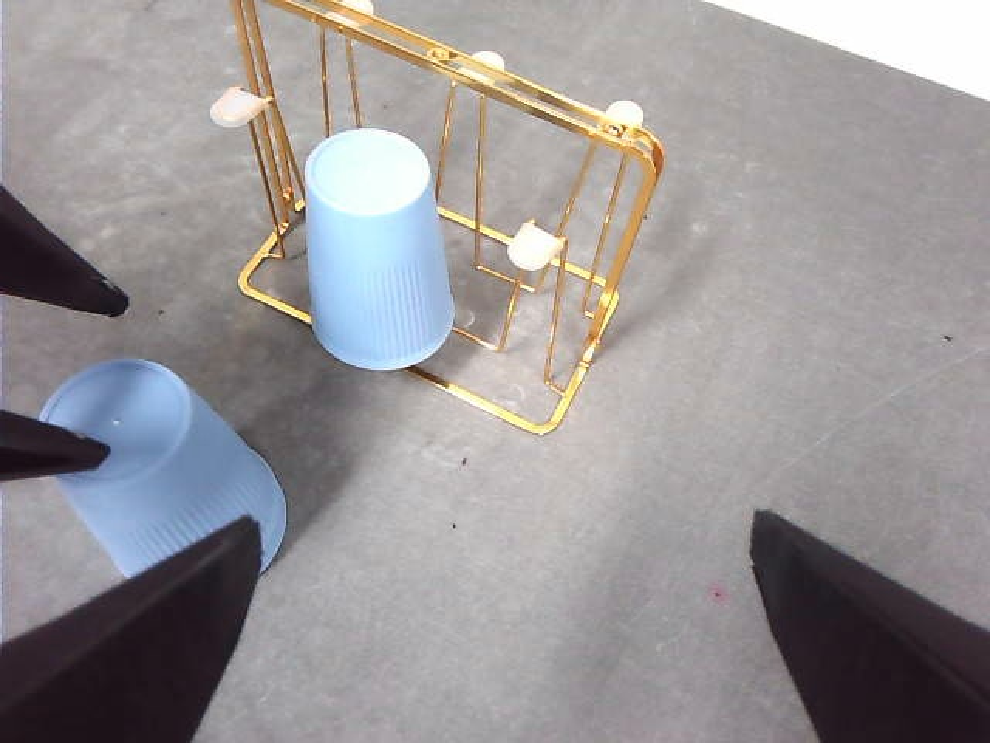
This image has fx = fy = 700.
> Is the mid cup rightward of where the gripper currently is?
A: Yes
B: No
B: No
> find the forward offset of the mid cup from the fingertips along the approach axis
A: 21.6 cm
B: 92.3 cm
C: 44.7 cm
A: 21.6 cm
